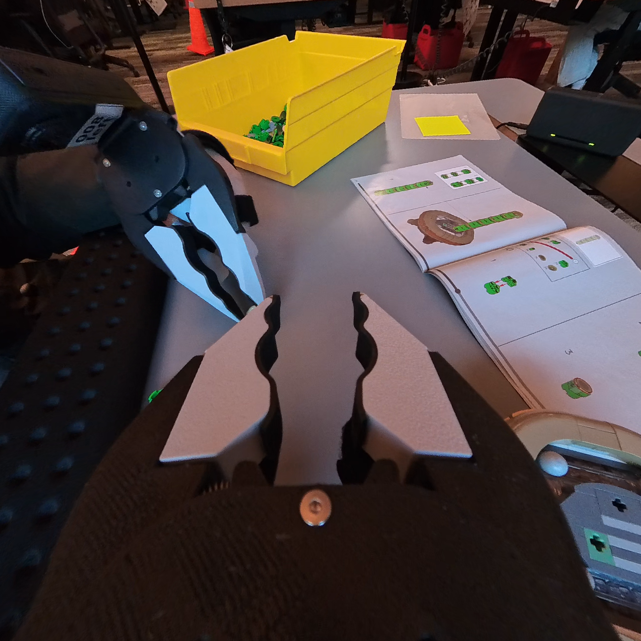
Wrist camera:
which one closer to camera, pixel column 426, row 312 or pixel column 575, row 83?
Pixel column 426, row 312, by the look of it.

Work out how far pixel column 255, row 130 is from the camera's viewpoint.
About 0.460 m.

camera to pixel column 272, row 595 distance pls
Approximately 0.040 m.

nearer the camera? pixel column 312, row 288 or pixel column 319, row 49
Should be pixel column 312, row 288.

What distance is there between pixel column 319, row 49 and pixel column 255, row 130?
Roughly 0.189 m.

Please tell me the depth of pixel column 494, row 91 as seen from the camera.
Depth: 0.555 m.

